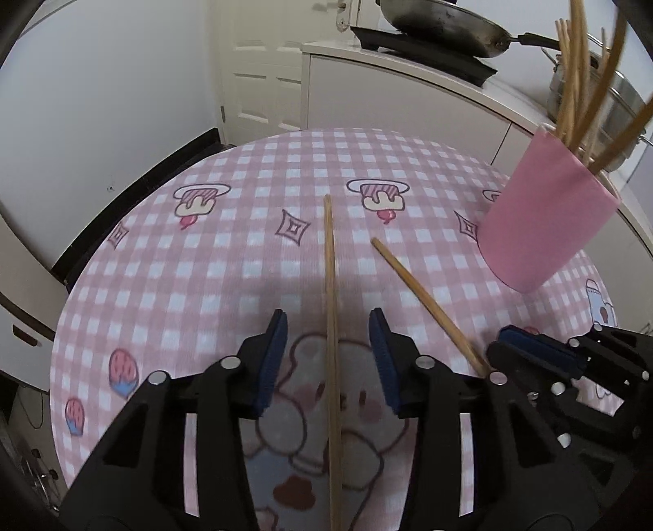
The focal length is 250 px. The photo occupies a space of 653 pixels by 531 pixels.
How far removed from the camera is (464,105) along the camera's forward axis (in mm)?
308

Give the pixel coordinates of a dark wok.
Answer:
[441, 24]

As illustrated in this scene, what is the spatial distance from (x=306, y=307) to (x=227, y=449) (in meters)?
0.100

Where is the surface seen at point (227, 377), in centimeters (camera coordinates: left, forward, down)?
(3.2, 6.8, 4.0)

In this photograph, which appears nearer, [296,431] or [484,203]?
[296,431]

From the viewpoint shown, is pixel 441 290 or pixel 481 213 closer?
pixel 441 290

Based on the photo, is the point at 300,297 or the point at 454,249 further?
the point at 454,249

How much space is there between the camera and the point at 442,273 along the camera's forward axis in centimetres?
16.0

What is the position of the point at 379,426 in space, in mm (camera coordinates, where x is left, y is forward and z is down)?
(-26, 104, 88)

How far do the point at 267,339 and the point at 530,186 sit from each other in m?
0.170

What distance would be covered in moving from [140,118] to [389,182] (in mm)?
1385

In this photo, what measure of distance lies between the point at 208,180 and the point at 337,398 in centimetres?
19.8

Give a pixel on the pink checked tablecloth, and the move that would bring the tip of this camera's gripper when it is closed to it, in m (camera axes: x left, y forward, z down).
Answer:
(203,253), offset (0.084, 0.026, -0.034)

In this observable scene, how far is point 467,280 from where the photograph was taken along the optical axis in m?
0.159

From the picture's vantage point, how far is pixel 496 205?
0.158 metres

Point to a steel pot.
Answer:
(620,102)

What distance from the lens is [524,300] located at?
0.495 feet

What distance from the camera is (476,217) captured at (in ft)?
0.649

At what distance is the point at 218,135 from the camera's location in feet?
4.715

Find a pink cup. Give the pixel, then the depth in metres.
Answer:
(543, 220), 0.113 metres

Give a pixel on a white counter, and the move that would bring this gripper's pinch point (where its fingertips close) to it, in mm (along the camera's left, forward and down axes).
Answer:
(408, 106), offset (-136, 233, -282)

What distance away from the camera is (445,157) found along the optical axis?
0.254m

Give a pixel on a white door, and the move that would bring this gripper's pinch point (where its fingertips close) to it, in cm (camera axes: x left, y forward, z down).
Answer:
(261, 77), offset (32.7, 85.8, -88.6)
